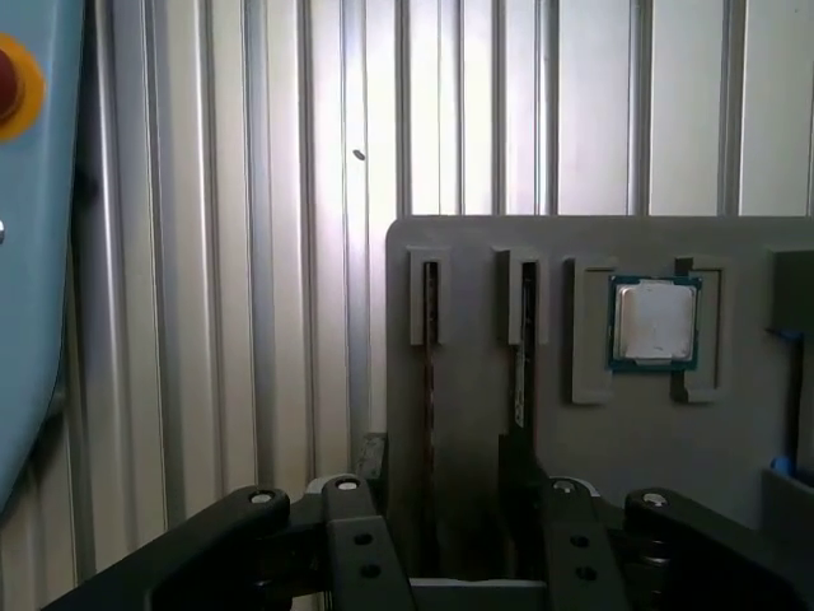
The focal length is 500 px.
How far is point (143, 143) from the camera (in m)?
0.204
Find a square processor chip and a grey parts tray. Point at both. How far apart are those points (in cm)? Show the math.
Square processor chip: at (654, 311), depth: about 19.5 cm
Grey parts tray: at (696, 432), depth: about 21.1 cm
Difference in the image plane: about 5.7 cm
Depth difference = 21.1 - 19.5 = 1.6 cm
Total distance = sqrt(difference in the image plane^2 + depth difference^2) = sqrt(5.7^2 + 1.6^2) = 5.9 cm
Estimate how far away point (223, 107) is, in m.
0.204
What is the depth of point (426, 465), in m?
0.206
